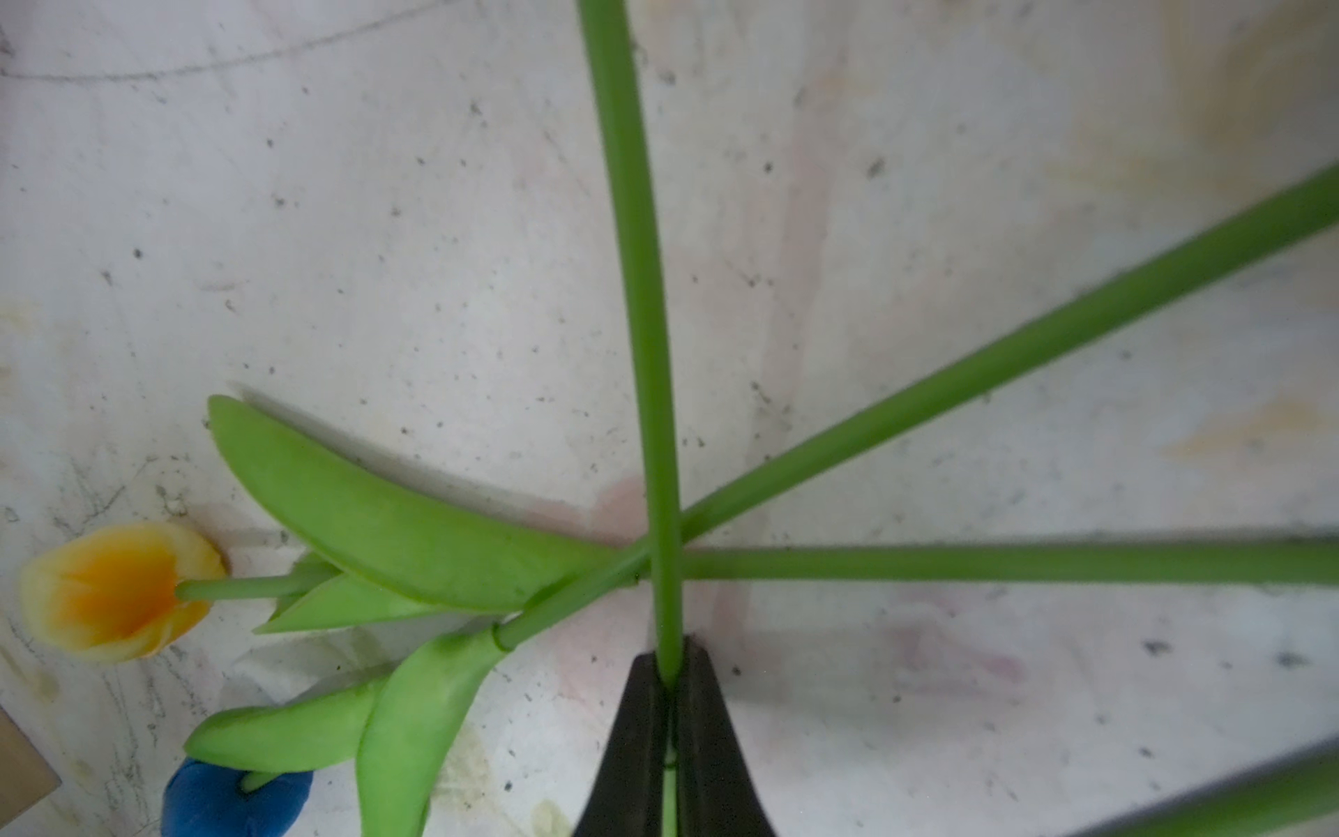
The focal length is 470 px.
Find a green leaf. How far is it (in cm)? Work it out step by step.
Position in the image: (425, 702)
Opposite edges: (375, 708), (450, 744)
Apparent size = √((450 - 375)² + (744 - 708)²) = 83 px
Actual size ≈ 1.8 cm
Depth = focal length · actual size / apparent size = 470 · 1.8 / 83 = 10.2 cm
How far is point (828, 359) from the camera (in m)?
0.073
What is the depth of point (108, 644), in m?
0.118
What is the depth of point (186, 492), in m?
0.139
